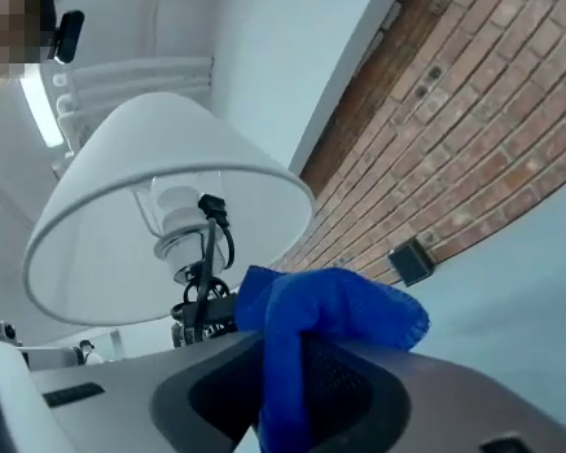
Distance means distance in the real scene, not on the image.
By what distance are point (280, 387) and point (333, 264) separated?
1001 millimetres

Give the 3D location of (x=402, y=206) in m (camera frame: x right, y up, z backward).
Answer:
(0.420, 0.074, -0.628)

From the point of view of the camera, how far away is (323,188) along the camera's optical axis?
0.950 meters

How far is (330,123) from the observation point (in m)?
0.791

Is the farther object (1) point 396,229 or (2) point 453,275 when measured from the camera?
(1) point 396,229

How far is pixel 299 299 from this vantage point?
90mm

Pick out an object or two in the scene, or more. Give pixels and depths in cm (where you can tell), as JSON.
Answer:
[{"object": "shade", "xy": [158, 139]}, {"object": "blue cloth", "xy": [346, 307], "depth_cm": 9.0}]

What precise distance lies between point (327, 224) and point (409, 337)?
0.927 meters

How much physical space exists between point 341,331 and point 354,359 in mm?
24

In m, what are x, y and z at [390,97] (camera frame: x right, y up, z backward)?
(0.358, 0.436, -0.546)

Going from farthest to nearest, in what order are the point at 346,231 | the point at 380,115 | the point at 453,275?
the point at 346,231 > the point at 380,115 > the point at 453,275

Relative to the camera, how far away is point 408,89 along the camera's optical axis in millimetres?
487

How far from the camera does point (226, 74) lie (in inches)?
48.81

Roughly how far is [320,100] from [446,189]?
0.521 m

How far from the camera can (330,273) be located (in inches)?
3.78

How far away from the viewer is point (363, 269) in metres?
0.854

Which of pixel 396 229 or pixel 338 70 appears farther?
pixel 396 229

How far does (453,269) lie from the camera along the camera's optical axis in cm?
40.6
